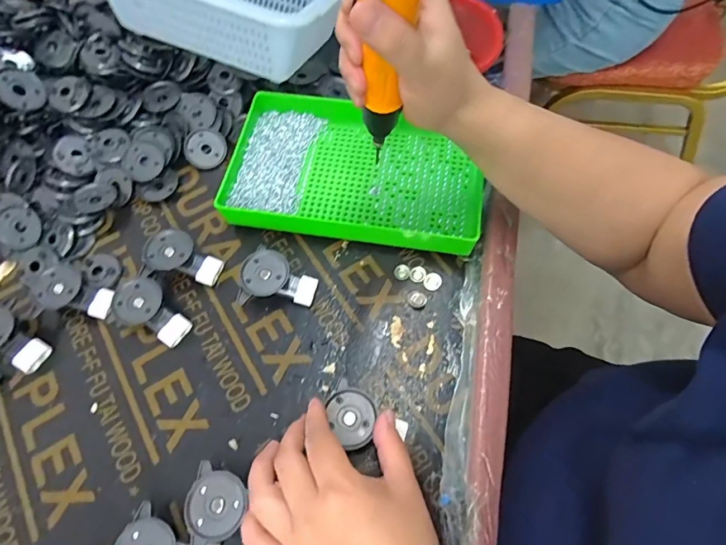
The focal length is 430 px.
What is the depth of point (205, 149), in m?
0.465
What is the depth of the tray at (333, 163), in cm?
43.7
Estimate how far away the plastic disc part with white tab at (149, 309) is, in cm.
38.6
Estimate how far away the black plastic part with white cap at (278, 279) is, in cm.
38.9
